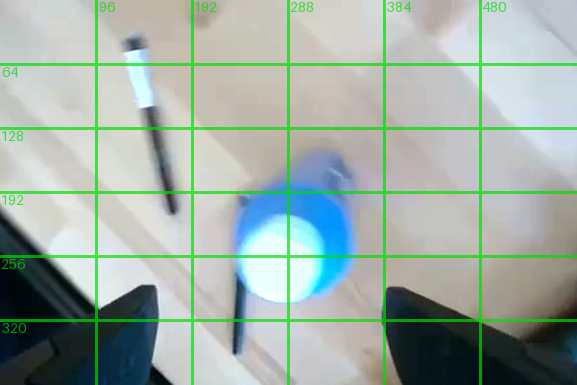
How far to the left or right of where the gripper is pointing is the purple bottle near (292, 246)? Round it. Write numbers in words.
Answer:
right by one centimetre
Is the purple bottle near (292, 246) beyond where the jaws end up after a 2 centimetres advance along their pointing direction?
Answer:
yes
